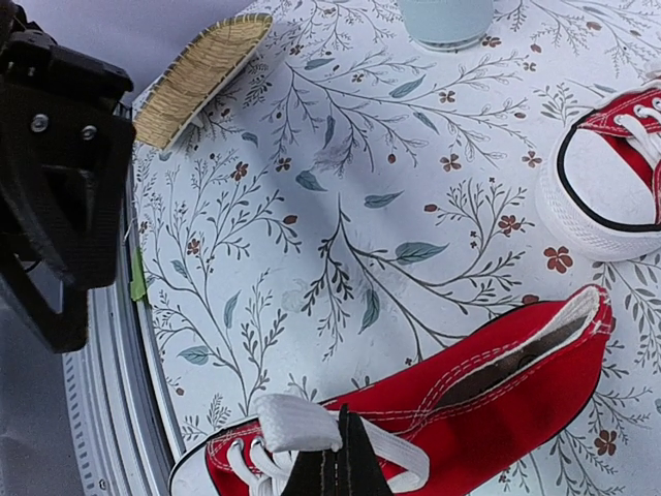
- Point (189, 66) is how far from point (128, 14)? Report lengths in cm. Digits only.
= 21.4
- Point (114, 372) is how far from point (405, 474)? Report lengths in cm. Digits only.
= 28.8
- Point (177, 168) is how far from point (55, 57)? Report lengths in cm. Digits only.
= 26.7
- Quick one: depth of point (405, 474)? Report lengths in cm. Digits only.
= 10.3
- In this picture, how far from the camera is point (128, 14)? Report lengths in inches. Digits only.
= 17.2
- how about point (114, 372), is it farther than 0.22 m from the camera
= Yes
